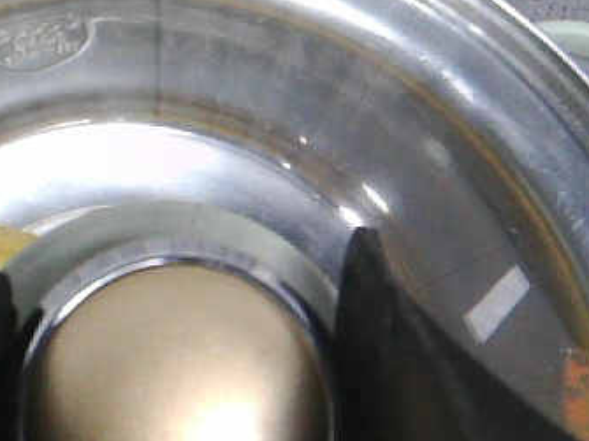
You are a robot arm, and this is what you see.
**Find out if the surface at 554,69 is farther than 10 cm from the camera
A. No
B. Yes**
B.

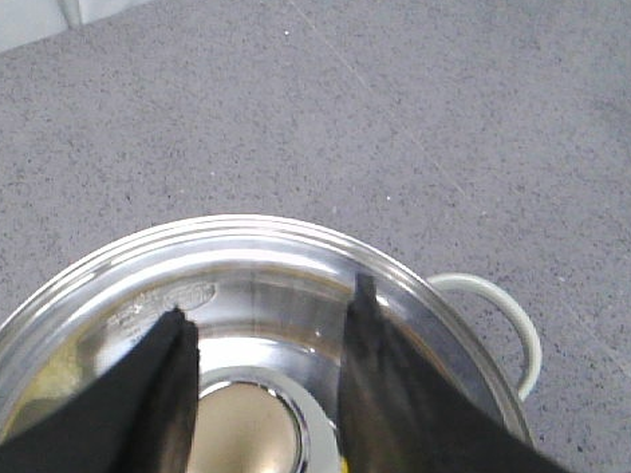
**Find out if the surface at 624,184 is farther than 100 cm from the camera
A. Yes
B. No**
B.

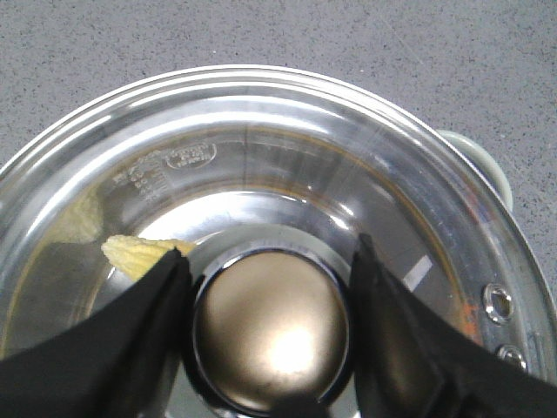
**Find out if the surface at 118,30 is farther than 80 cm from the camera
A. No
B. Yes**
A.

